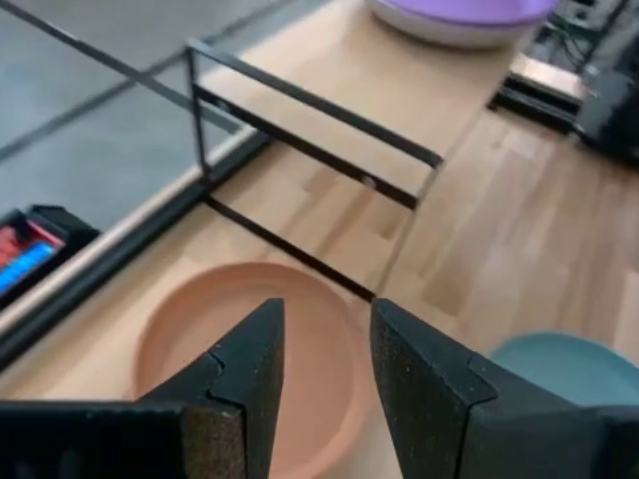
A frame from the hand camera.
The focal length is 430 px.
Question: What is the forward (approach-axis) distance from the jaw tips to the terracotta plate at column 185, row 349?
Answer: 20.7 centimeters

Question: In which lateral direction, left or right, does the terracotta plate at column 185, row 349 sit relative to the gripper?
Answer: left

